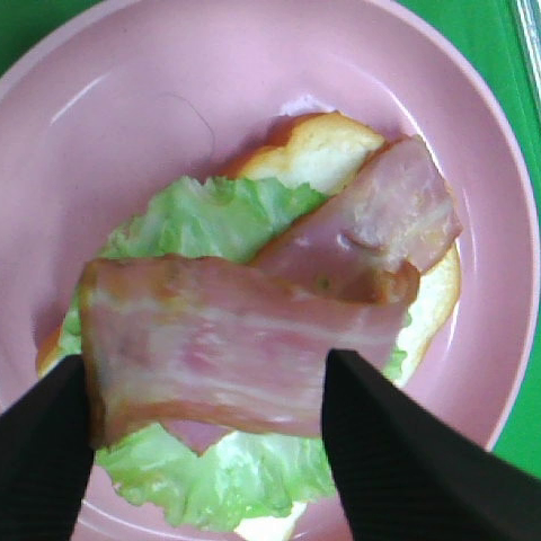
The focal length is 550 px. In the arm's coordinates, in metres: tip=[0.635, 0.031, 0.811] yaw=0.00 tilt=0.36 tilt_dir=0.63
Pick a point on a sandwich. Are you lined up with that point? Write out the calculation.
Sandwich: at (211, 307)
Going straight down, the gripper lands at: (207, 391)
Gap right in the image ~ 0.002 m
Gap up in the image ~ 0.018 m
Image right, in the arm's axes = (cos(yaw), sin(yaw)) = (cos(0.00), sin(0.00)) = (1.000, 0.000)
Image up, in the arm's axes = (-sin(yaw), cos(yaw)) = (0.000, 1.000)
Move = gap right * image right + gap up * image up = 0.002 * (1.000, 0.000) + 0.018 * (0.000, 1.000) = (0.002, 0.018) m
Target = tip + move = (0.635, 0.031) + (0.002, 0.018) = (0.637, 0.049) m
Length of the move = sqrt(0.002**2 + 0.018**2) = 0.018 m
Lined up (within 0.02 m)? 0.018 < 0.02, so yes
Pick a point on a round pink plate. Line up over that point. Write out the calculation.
Round pink plate: at (143, 95)
Going straight down, the gripper lands at: (207, 391)
Gap right in the image ~ 0.001 m
Gap up in the image ~ 0.069 m
Image right, in the arm's axes = (cos(yaw), sin(yaw)) = (cos(0.00), sin(0.00)) = (1.000, 0.000)
Image up, in the arm's axes = (-sin(yaw), cos(yaw)) = (0.000, 1.000)
Move = gap right * image right + gap up * image up = 0.001 * (1.000, 0.000) + 0.069 * (0.000, 1.000) = (0.001, 0.069) m
Target = tip + move = (0.635, 0.031) + (0.001, 0.069) = (0.636, 0.100) m
Length of the move = sqrt(0.001**2 + 0.069**2) = 0.069 m
Lined up before the move (within 0.02 m)? 0.069 >= 0.02, so no
